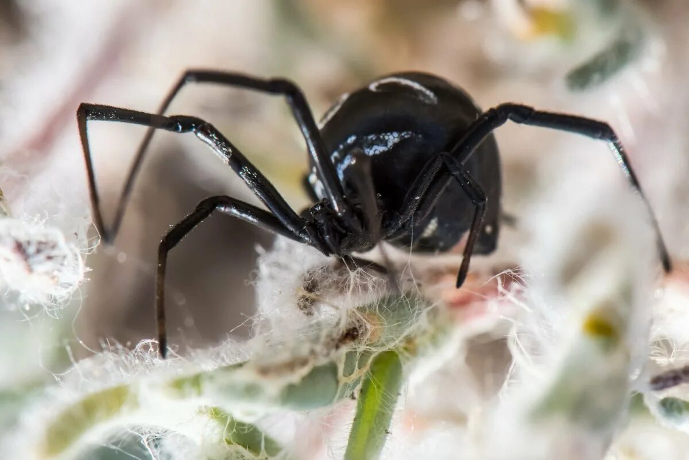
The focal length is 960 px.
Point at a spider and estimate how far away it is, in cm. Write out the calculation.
Position in the image: (362, 169)
Edges: (89, 173), (626, 165)
Span in the image = √((626 - 89)² + (173 - 165)²) = 537 px
Physical span ≈ 2.3 cm
Depth = focal length × physical span / span in the image = 960 × 2.3 / 537 = 4.1 cm
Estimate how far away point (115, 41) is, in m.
0.050
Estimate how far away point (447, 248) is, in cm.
4.3
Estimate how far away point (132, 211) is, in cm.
4.9
